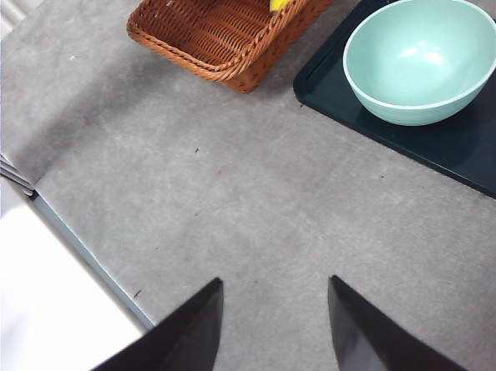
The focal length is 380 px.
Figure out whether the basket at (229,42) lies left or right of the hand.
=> Left
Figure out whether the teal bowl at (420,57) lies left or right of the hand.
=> Right
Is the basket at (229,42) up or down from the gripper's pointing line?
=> Up
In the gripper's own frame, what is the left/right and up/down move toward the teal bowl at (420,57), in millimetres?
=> 139 mm to the right, then 67 mm up
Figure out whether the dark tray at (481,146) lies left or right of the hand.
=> Right
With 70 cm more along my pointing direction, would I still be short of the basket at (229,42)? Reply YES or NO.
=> NO
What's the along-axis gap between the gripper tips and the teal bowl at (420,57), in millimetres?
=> Approx. 279 mm
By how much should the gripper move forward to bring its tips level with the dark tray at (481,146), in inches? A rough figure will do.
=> Approx. 8 in
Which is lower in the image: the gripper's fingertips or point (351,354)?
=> Point (351,354)
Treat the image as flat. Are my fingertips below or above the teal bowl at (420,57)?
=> Below
